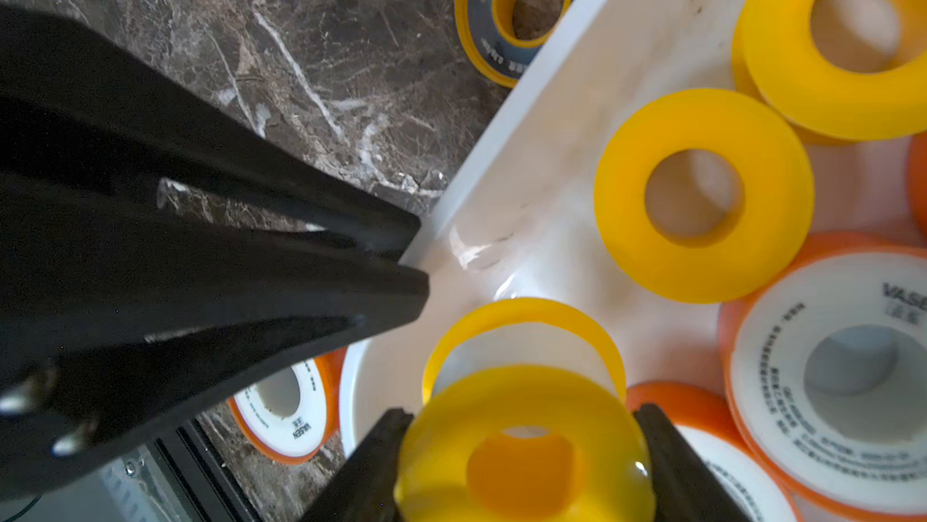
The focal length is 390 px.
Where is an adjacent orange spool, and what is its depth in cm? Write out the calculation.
Location: (854, 448)
Edge pixels: (857, 519), (923, 249)
Span in the image = sqrt((923 - 857)**2 + (519 - 249)**2) = 278 px
True span ~ 7.1 cm
Distance from the camera = focal length * true span / span in the image = 390 * 7.1 / 278 = 10.0 cm
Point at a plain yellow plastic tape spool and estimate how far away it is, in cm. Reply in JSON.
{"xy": [705, 269], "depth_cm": 11.1}
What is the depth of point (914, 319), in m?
0.098
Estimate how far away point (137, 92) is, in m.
0.069
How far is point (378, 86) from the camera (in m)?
0.178
